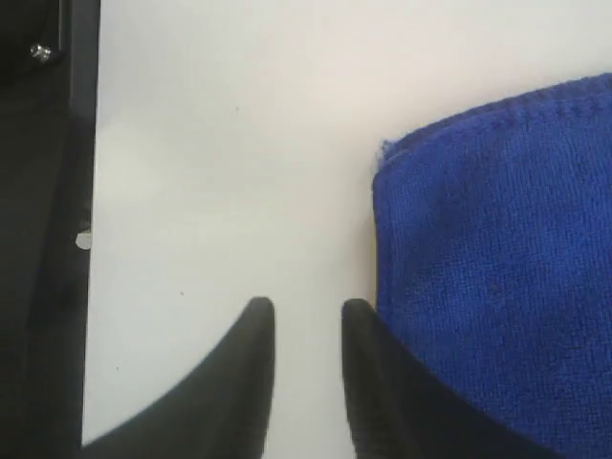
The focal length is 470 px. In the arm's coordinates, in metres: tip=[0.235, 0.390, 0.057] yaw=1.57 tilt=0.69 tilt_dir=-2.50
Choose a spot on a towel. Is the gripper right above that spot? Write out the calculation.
Towel: at (497, 249)
Going straight down, the gripper lands at: (365, 331)
Gap right in the image ≈ 0.043 m
Gap up in the image ≈ 0.027 m
Image right, in the arm's axes = (cos(yaw), sin(yaw)) = (cos(1.57), sin(1.57)) = (0.001, 1.000)
Image up, in the arm's axes = (-sin(yaw), cos(yaw)) = (-1.000, 0.001)
Move = gap right * image right + gap up * image up = 0.043 * (0.001, 1.000) + 0.027 * (-1.000, 0.001) = (-0.027, 0.043) m
Goal = tip + move = (0.235, 0.390) + (-0.027, 0.043) = (0.208, 0.433) m
Distance to move = sqrt((-0.027)^2 + 0.043^2) = 0.051 m
Lined up (within 0.02 m)? 0.051 >= 0.02, so no
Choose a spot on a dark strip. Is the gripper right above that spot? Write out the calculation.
Dark strip: at (38, 240)
Going straight down, the gripper lands at: (365, 331)
Gap right in the image ≈ -0.183 m
Gap up in the image ≈ 0.038 m
Image right, in the arm's axes = (cos(yaw), sin(yaw)) = (cos(1.57), sin(1.57)) = (0.001, 1.000)
Image up, in the arm's axes = (-sin(yaw), cos(yaw)) = (-1.000, 0.001)
Move = gap right * image right + gap up * image up = -0.183 * (0.001, 1.000) + 0.038 * (-1.000, 0.001) = (-0.038, -0.183) m
Goal = tip + move = (0.235, 0.390) + (-0.038, -0.183) = (0.197, 0.207) m
Distance to move = sqrt((-0.038)^2 + (-0.183)^2) = 0.187 m
Lined up (within 0.02 m)? 0.187 >= 0.02, so no
